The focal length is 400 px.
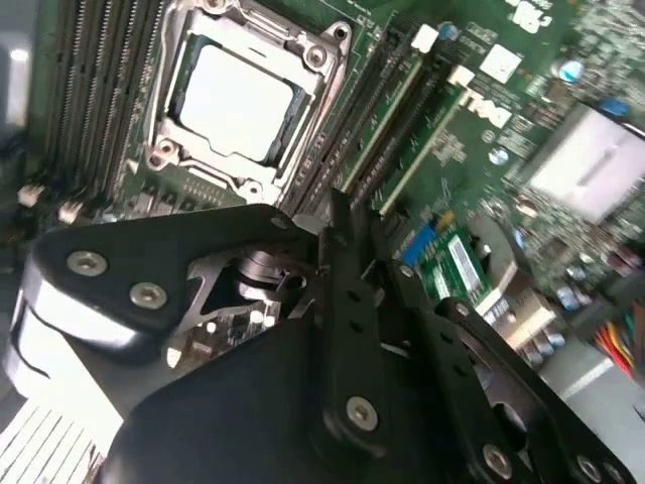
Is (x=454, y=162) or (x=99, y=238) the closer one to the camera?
(x=99, y=238)

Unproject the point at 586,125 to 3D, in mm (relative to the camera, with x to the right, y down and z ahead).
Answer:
(117, -50, 174)

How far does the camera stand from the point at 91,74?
0.592 ft

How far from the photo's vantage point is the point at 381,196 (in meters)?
0.20

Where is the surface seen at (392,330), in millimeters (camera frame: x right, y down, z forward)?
(19, 24, 107)

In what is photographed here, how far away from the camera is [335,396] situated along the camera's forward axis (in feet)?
0.21

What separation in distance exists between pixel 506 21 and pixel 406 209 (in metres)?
0.09

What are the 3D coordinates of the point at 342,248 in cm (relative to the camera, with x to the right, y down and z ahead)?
(0.6, 0.3, 12.1)

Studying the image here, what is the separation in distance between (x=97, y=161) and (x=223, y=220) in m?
0.14

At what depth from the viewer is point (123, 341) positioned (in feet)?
0.23

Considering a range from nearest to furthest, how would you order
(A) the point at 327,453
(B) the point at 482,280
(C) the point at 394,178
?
(A) the point at 327,453
(B) the point at 482,280
(C) the point at 394,178

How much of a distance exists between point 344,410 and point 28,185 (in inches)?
8.33

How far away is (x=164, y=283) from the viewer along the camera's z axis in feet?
0.26

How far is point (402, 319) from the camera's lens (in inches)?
4.21

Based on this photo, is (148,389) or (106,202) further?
(106,202)

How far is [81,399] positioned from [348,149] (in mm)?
152

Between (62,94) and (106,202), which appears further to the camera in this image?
(106,202)

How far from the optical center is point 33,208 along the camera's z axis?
222mm

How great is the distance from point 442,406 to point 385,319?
0.123 ft

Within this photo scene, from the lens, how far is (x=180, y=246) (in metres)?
0.09

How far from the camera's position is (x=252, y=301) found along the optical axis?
11.0 cm

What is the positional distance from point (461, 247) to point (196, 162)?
0.13 metres

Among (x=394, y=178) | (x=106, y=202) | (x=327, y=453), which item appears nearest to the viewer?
(x=327, y=453)
